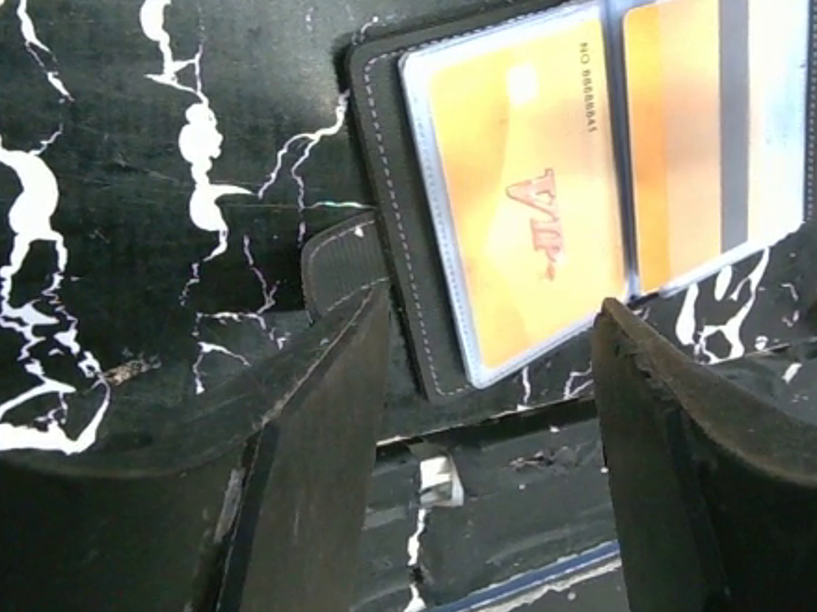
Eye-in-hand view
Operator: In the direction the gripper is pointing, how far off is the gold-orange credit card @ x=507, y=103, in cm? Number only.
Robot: 5.8
